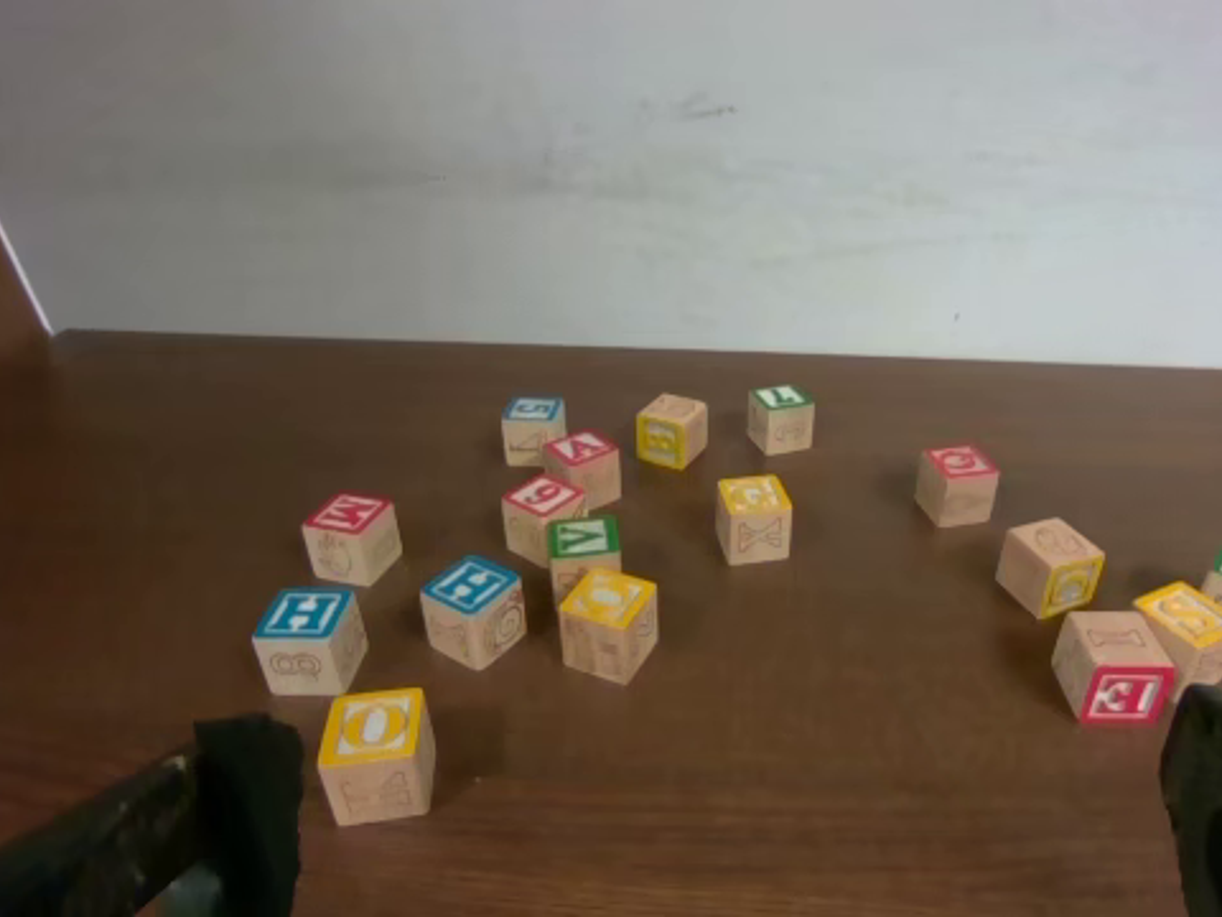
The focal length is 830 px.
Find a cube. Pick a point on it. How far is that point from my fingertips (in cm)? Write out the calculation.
Where the fingertips would meet: pixel (697, 753), depth ≈ 9.5 cm
Cube: pixel (311, 625), depth ≈ 31.4 cm
Forward = object depth - fingertip depth = 31.4 - 9.5 = 21.9 cm
Right of the fingertips ≈ -14.9 cm
Down from the fingertips ≈ 2.9 cm
Total distance = √(forward² + right² + down²) = √(21.9² + (-14.9)² + 2.9²) = 26.6 cm
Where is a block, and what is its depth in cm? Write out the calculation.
Pixel: (380, 729)
Edges: (369, 695), (384, 819)
Size in pixels = √((384 - 369)² + (819 - 695)²) = 125 px
Actual size ≈ 4.1 cm
Distance = focal length · actual size / size in pixels = 830 · 4.1 / 125 = 27.2 cm
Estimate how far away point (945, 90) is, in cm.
52.5
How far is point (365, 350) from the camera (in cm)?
62.3
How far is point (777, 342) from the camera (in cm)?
62.2
